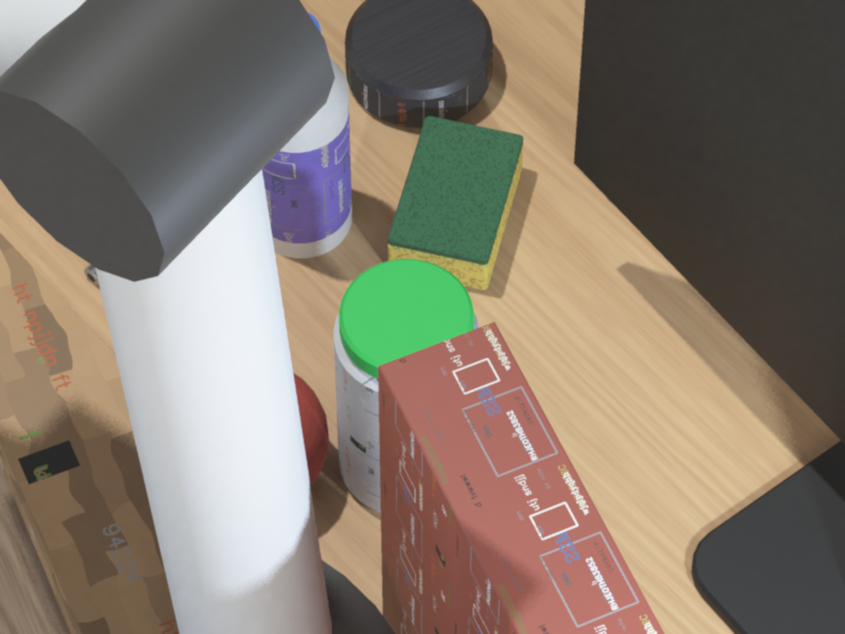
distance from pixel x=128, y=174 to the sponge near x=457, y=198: 0.67 m
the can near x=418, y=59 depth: 1.88 m
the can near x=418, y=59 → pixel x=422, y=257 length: 0.13 m
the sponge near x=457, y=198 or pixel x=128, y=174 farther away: The sponge near x=457, y=198
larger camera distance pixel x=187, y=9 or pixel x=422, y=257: Pixel x=422, y=257
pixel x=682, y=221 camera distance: 1.70 m
